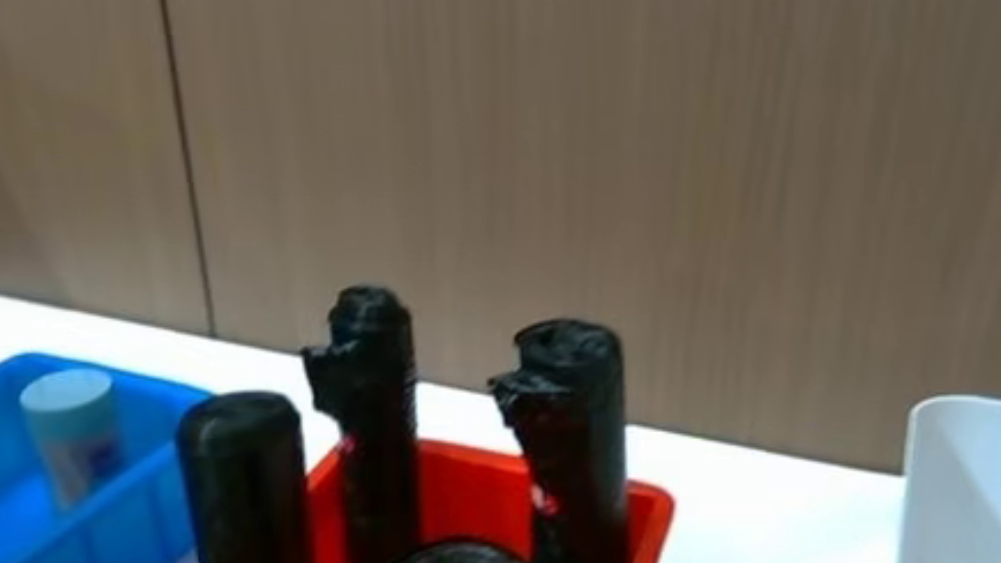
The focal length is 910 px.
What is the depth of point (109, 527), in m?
0.452
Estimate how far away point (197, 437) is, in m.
0.316
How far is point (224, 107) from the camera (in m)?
0.671
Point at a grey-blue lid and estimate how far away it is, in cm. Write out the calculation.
Pixel: (68, 404)
Edge pixels: (21, 403), (114, 403)
Size in the image = 114 − 21 = 93 px
Physical size ≈ 4.9 cm
Distance = focal length × physical size ÷ size in the image = 910 × 4.9 ÷ 93 = 47.9 cm
